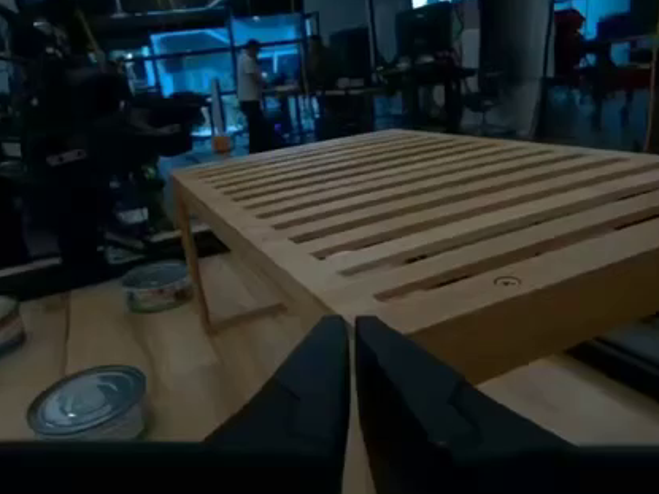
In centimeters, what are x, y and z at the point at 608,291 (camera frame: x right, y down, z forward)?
(9.6, 1.5, 18.1)

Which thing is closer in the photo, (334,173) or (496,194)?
(496,194)

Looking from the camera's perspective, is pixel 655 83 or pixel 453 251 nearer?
pixel 453 251

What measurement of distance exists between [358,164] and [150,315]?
32.1cm

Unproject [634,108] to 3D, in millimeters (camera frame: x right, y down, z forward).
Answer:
(1825, -829, 3166)

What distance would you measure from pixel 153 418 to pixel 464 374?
31.0 cm

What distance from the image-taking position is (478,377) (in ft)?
0.538

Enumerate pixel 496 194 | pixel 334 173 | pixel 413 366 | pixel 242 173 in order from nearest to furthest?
pixel 413 366
pixel 496 194
pixel 334 173
pixel 242 173

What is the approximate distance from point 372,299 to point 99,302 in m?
0.561

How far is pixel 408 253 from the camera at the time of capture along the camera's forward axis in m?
0.205

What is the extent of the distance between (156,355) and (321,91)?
4.022 m

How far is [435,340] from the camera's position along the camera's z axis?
0.501ft

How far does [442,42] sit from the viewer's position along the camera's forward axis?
137.40 inches

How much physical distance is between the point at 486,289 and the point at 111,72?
1.758 feet

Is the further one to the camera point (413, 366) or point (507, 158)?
point (507, 158)

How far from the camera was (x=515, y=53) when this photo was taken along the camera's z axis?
3.302m

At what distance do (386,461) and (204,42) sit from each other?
14.985ft

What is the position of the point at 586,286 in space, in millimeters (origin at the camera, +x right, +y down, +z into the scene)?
(86, 13, 176)

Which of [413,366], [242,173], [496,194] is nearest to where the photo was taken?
[413,366]

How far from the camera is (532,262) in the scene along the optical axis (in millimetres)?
185

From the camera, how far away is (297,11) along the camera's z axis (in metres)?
4.317

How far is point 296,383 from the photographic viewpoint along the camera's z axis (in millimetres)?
73

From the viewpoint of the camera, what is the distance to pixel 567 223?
21.8 cm
